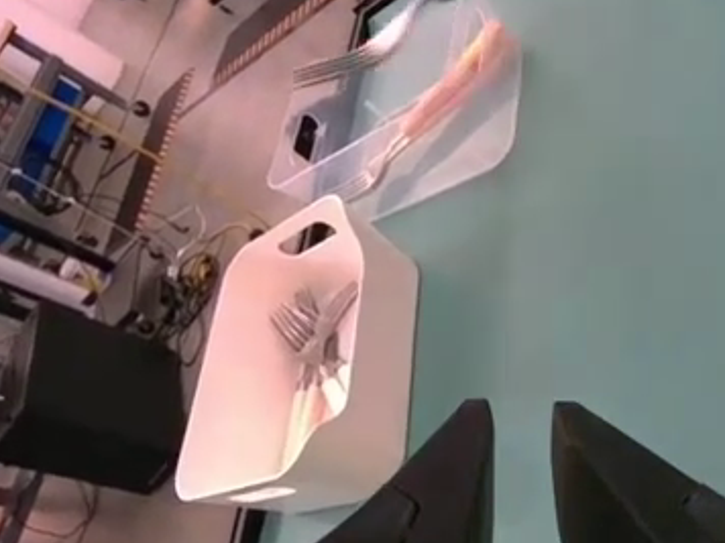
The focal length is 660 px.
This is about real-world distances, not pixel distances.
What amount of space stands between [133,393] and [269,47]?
82.45 inches

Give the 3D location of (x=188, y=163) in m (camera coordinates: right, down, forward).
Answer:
(-0.946, -0.592, 3.895)

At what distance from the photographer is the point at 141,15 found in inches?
220.28

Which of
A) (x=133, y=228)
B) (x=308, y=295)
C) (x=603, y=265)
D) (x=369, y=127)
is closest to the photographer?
(x=603, y=265)

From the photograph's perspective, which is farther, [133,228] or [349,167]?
[133,228]

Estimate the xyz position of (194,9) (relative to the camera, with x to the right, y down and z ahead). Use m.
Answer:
(-1.178, -1.881, 5.088)

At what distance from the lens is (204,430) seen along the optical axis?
0.47 meters

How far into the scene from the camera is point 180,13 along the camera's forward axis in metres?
5.32

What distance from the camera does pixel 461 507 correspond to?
6.6cm

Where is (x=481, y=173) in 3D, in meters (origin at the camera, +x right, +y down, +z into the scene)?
(0.087, -0.070, 0.474)

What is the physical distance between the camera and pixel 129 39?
18.115 feet

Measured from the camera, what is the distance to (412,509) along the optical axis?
67 mm

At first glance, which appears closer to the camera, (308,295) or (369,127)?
(308,295)

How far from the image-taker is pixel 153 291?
328.5 cm

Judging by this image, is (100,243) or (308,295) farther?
(100,243)

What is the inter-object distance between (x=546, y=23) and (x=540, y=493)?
1.157 ft

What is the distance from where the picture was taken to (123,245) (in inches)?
145.84

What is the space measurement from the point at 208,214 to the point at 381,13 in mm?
2708

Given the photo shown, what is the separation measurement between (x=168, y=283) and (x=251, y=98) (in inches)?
43.05

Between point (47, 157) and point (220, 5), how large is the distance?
1.52 meters

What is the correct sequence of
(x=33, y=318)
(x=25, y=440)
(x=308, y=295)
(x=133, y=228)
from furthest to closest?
(x=133, y=228)
(x=33, y=318)
(x=25, y=440)
(x=308, y=295)

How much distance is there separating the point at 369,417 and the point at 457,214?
16.6 cm

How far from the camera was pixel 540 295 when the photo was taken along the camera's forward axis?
379 mm
